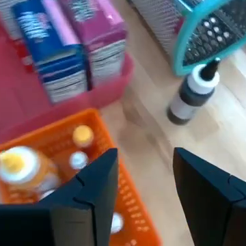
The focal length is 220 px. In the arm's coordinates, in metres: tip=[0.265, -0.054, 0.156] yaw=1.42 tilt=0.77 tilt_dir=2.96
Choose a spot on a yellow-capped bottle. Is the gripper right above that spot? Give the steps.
Yellow-capped bottle: pixel (18, 167)
Going straight down, the gripper lands at: (136, 187)
Error right in the image ~ -0.091 m
Error up in the image ~ 0.006 m
Image right, in the arm's axes = (cos(yaw), sin(yaw)) = (cos(1.42), sin(1.42)) = (0.150, 0.989)
Image up, in the arm's axes = (-sin(yaw), cos(yaw)) = (-0.989, 0.150)
Move = error right * image right + error up * image up = -0.091 * (0.150, 0.989) + 0.006 * (-0.989, 0.150) = (-0.020, -0.089) m
New position = tip + move = (0.265, -0.054) + (-0.020, -0.089) = (0.245, -0.143) m
Length of the move = sqrt((-0.020)**2 + (-0.089)**2) = 0.091 m
Lined up (within 0.02 m)? 0.091 >= 0.02, so no
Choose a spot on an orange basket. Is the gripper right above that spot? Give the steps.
Orange basket: pixel (59, 147)
Going straight down, the gripper lands at: (136, 187)
Error right in the image ~ -0.088 m
Error up in the image ~ 0.048 m
Image right, in the arm's axes = (cos(yaw), sin(yaw)) = (cos(1.42), sin(1.42)) = (0.150, 0.989)
Image up, in the arm's axes = (-sin(yaw), cos(yaw)) = (-0.989, 0.150)
Move = error right * image right + error up * image up = -0.088 * (0.150, 0.989) + 0.048 * (-0.989, 0.150) = (-0.061, -0.080) m
New position = tip + move = (0.265, -0.054) + (-0.061, -0.080) = (0.204, -0.134) m
Length of the move = sqrt((-0.061)**2 + (-0.080)**2) = 0.101 m
Lined up (within 0.02 m)? 0.101 >= 0.02, so no
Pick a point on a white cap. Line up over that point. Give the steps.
White cap: pixel (201, 81)
Going straight down, the gripper lands at: (136, 187)
Error right in the image ~ 0.061 m
Error up in the image ~ 0.095 m
Image right, in the arm's axes = (cos(yaw), sin(yaw)) = (cos(1.42), sin(1.42)) = (0.150, 0.989)
Image up, in the arm's axes = (-sin(yaw), cos(yaw)) = (-0.989, 0.150)
Move = error right * image right + error up * image up = 0.061 * (0.150, 0.989) + 0.095 * (-0.989, 0.150) = (-0.085, 0.075) m
New position = tip + move = (0.265, -0.054) + (-0.085, 0.075) = (0.180, 0.021) m
Length of the move = sqrt((-0.085)**2 + 0.075**2) = 0.113 m
Already lined up (within 0.02 m)? 0.113 >= 0.02, so no
